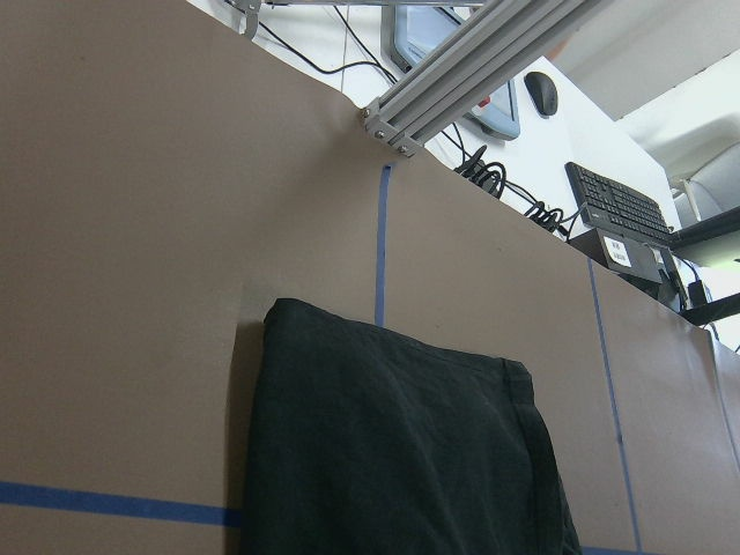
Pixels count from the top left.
depth margin the spot at pixel (5, 46) over the spot at pixel (80, 435): 0.051 meters
nearest to cam (the spot at pixel (20, 97)|the spot at pixel (665, 287)): the spot at pixel (20, 97)
the spot at pixel (645, 400) rearward offset from the spot at pixel (170, 165): 0.362 meters
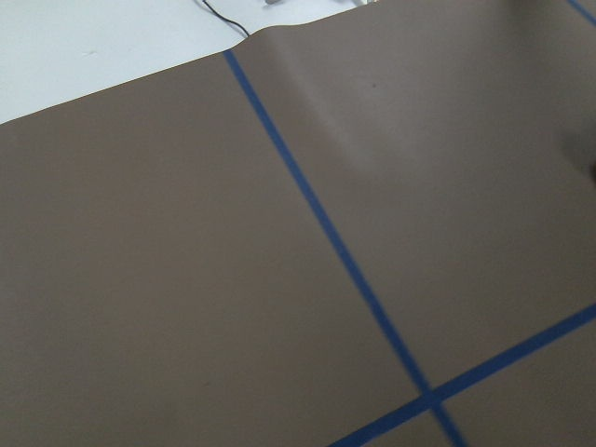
depth margin the spot at pixel (214, 71) over the spot at pixel (99, 303): 0.110 meters
